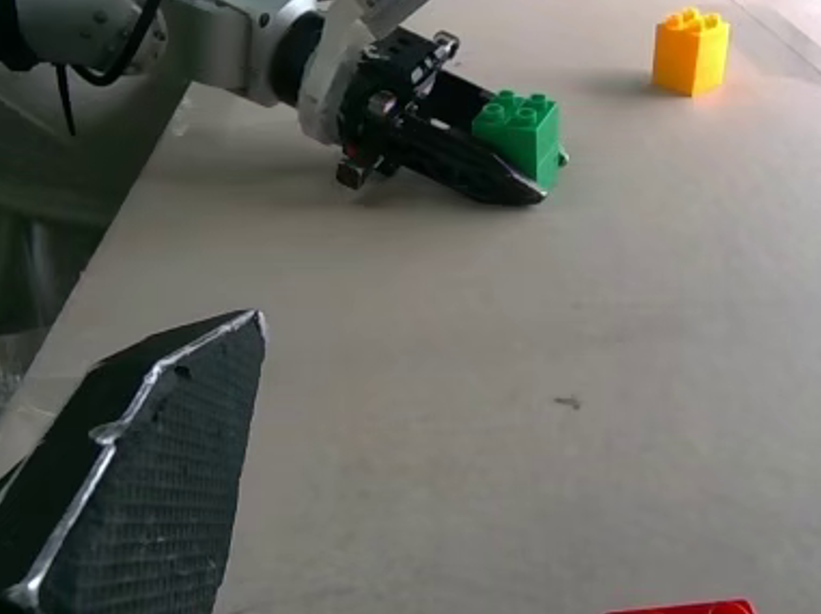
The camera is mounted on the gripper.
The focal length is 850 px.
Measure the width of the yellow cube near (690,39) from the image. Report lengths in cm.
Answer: 4.0 cm
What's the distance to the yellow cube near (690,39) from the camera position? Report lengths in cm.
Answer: 47.4 cm
